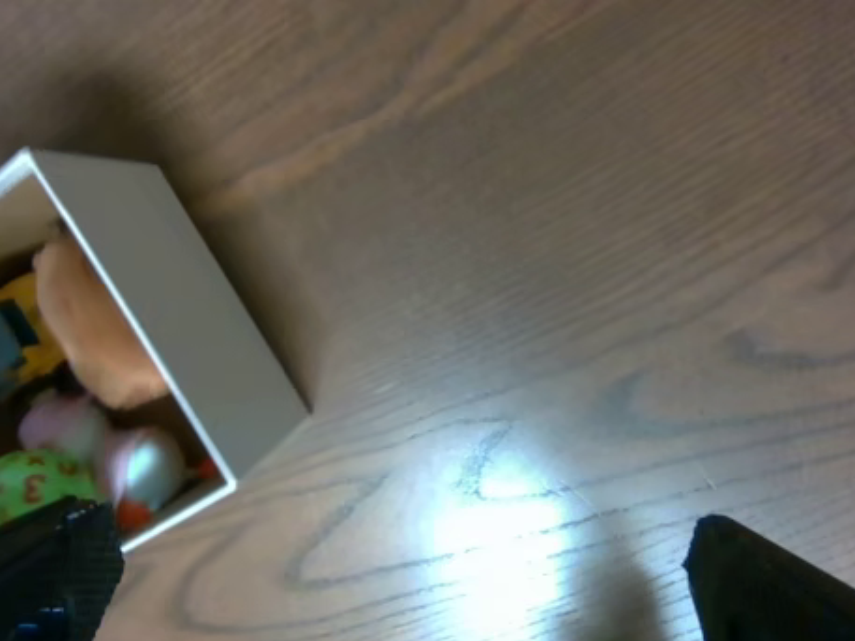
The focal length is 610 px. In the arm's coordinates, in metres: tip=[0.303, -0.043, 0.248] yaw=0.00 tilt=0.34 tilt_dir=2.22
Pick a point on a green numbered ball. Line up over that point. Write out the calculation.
Green numbered ball: at (27, 479)
Where the gripper would land: (496, 322)
Offset right in the picture ~ -0.253 m
Offset up in the picture ~ -0.087 m
Picture right, in the arm's axes = (cos(yaw), sin(yaw)) = (cos(0.00), sin(0.00)) = (1.000, 0.000)
Picture up, in the arm's axes = (-sin(yaw), cos(yaw)) = (0.000, 1.000)
Move = offset right * picture right + offset up * picture up = -0.253 * (1.000, 0.000) + (-0.087) * (0.000, 1.000) = (-0.253, -0.087) m
Goal = tip + move = (0.303, -0.043) + (-0.253, -0.087) = (0.050, -0.130) m
Distance to move = sqrt((-0.253)**2 + (-0.087)**2) = 0.268 m
Lined up before moving (within 0.02 m)? 0.268 >= 0.02, so no
